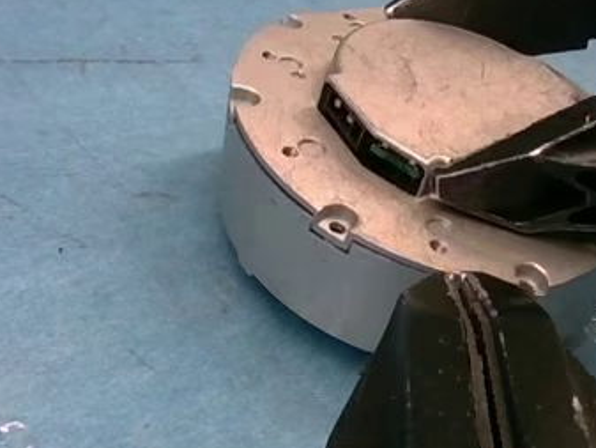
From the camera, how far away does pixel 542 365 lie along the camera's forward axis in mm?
68

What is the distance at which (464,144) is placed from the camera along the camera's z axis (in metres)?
0.124

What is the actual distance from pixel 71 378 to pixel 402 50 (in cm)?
8.8

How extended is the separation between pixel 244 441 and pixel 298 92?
0.221ft

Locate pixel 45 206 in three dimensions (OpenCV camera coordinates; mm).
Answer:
(-50, -3, 149)

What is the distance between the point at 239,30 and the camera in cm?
23.0

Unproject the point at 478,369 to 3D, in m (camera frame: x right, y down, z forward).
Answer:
(0.019, 0.015, 0.070)

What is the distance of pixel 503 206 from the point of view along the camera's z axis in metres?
0.119

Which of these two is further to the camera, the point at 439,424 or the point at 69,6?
the point at 69,6

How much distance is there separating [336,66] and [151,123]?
0.061 m

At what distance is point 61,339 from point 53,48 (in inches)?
3.90

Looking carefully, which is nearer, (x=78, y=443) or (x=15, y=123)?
(x=78, y=443)

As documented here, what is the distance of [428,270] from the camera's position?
0.114 metres

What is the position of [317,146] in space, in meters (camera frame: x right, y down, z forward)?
(0.004, -0.014, 0.131)

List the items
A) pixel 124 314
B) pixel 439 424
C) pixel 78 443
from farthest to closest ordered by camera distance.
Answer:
1. pixel 124 314
2. pixel 78 443
3. pixel 439 424

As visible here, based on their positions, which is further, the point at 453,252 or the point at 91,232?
the point at 91,232

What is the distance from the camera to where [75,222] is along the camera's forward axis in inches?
5.79

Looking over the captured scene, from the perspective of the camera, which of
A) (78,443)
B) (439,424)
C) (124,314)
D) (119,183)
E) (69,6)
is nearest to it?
(439,424)

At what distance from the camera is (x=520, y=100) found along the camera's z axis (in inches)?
5.39

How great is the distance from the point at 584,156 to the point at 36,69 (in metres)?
0.137

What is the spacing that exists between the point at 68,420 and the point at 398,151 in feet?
0.227

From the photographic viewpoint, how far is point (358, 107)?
0.422 feet

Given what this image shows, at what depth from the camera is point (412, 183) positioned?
12.4 cm
